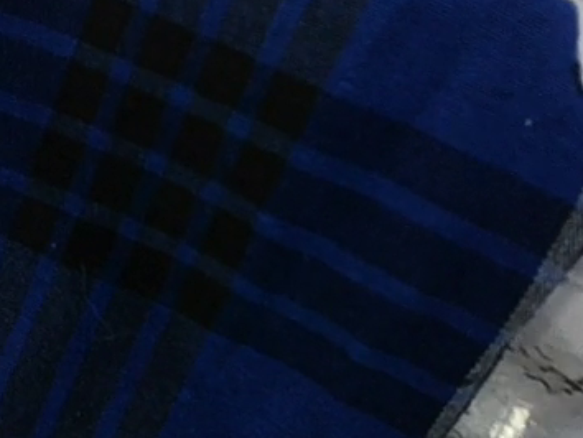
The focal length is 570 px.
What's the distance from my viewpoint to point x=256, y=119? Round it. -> About 10 cm from the camera.
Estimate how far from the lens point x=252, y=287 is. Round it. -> I'd estimate 10 cm.
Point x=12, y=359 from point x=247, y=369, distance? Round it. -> About 5 cm, straight-line.
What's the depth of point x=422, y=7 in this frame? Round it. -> Roughly 10 cm from the viewpoint.
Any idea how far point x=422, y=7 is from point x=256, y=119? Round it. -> About 4 cm apart.
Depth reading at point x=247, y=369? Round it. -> 10 cm from the camera.
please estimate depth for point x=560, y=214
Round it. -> The camera is 9 cm from point x=560, y=214.
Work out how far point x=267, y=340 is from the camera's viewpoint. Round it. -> About 10 cm.
